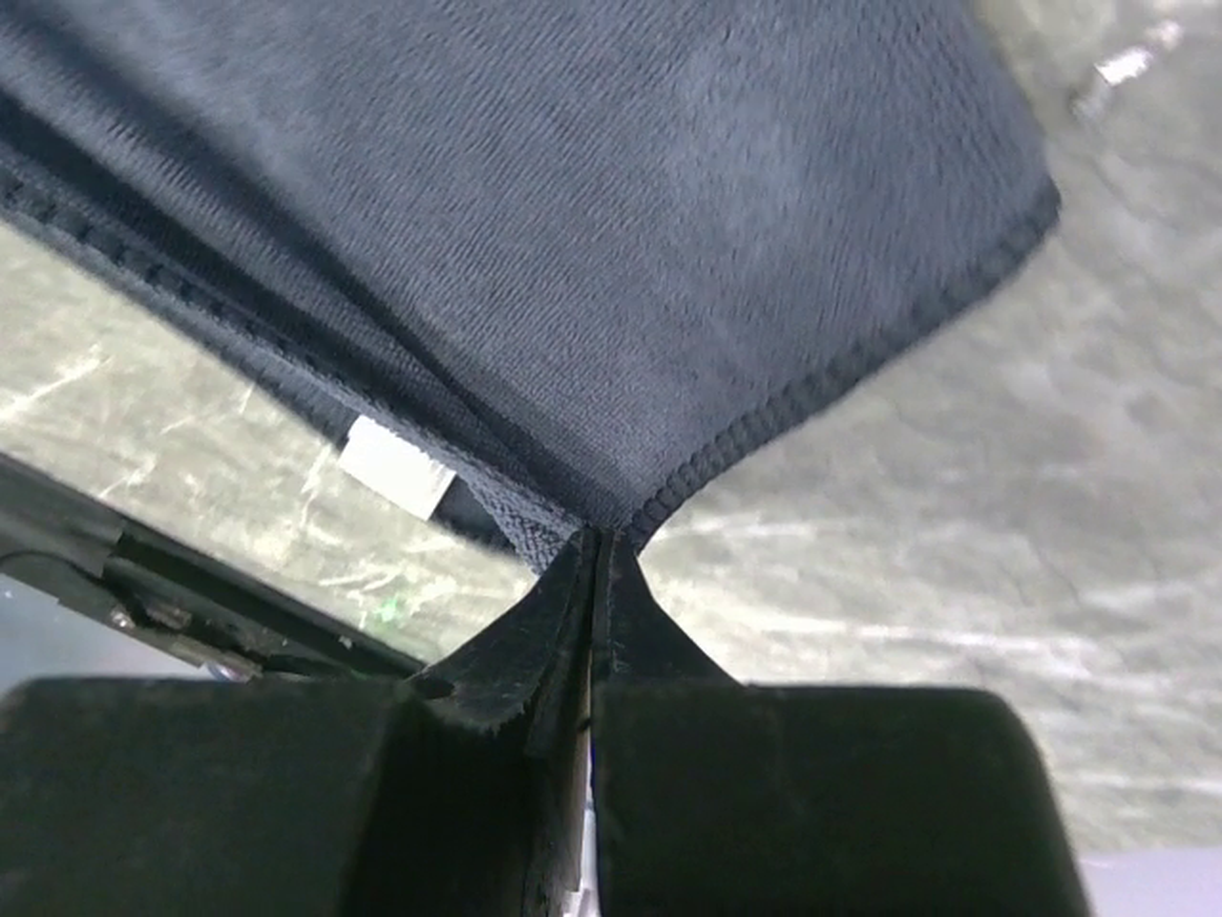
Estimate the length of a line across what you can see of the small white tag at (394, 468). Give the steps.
Physical size ≈ 2.6 cm
Opposite edges: (348, 440), (442, 498)
Apparent size = √((442 − 348)² + (498 − 440)²) = 110 px
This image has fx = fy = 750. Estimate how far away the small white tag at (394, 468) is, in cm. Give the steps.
Depth = focal length × physical size ÷ apparent size = 750 × 2.6 ÷ 110 = 17.7 cm
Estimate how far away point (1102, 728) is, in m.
0.21
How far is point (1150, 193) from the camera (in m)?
0.10
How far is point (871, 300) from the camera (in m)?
0.12
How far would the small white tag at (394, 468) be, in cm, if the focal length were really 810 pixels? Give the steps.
Depth = focal length × physical size ÷ apparent size = 810 × 2.6 ÷ 110 = 19.1 cm
